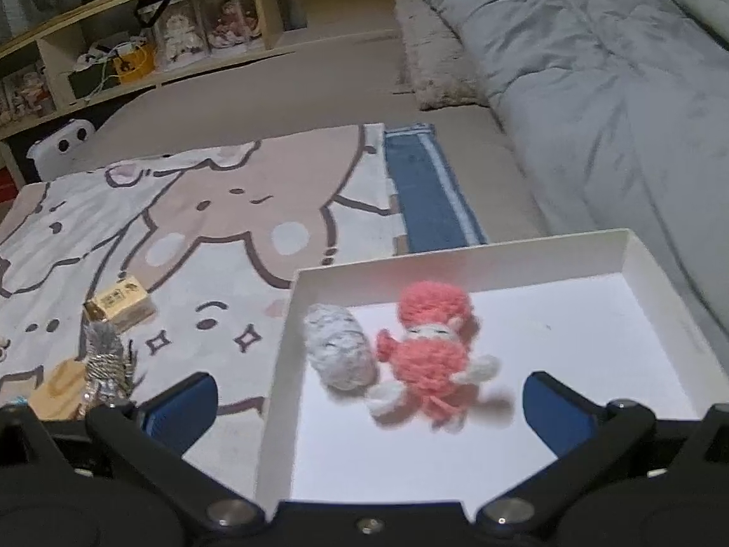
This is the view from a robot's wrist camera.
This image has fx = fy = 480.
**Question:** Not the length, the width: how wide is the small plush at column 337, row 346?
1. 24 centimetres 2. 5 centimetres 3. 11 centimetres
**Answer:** 2. 5 centimetres

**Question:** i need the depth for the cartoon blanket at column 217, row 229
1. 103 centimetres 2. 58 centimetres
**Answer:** 2. 58 centimetres

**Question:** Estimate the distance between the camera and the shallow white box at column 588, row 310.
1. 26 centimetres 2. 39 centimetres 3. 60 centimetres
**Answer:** 2. 39 centimetres

